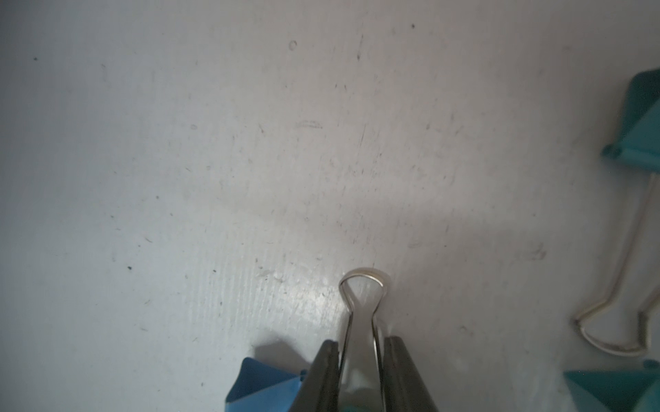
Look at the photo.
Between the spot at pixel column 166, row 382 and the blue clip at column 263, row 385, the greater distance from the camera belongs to the spot at pixel column 166, row 382.
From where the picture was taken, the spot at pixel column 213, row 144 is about 108 mm away.
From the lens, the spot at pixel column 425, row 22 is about 85 mm away.
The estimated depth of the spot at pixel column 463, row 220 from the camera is 85 mm.
